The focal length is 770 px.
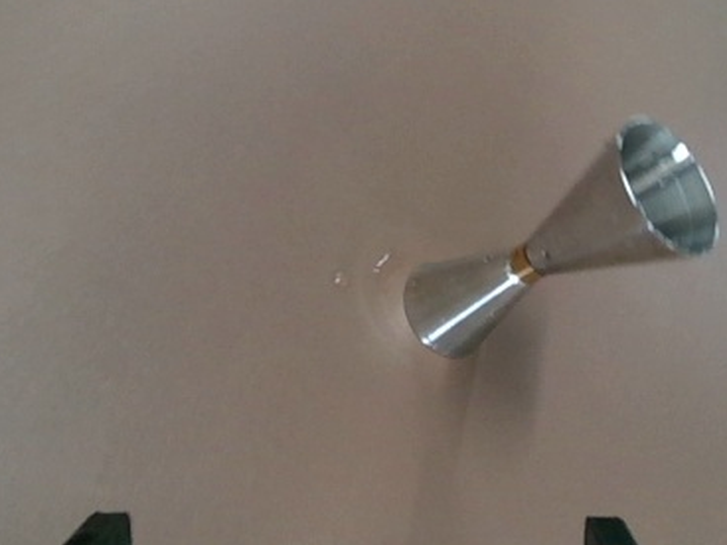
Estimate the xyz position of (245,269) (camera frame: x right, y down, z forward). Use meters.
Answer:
(-0.041, -0.001, 0.274)

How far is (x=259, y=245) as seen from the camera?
0.281 meters

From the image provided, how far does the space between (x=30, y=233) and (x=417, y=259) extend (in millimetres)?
150

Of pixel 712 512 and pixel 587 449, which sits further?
pixel 712 512

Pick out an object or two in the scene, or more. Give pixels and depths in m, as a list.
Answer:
- metal jigger [556, 265]: 0.258 m

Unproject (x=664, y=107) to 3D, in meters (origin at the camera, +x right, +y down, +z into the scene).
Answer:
(0.200, -0.109, 0.491)

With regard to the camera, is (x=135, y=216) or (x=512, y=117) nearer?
(x=135, y=216)

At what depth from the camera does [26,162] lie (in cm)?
24.6

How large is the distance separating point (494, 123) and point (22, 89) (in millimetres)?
222

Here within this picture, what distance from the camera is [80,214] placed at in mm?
249

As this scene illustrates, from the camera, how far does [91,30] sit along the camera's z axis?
0.277m

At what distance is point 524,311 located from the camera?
0.344m

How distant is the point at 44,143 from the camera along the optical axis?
25.2cm

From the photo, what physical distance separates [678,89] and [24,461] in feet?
1.524

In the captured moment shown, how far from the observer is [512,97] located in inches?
15.78

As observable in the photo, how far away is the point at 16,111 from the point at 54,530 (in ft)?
0.427

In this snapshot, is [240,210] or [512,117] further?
[512,117]

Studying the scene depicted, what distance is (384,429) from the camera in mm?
281
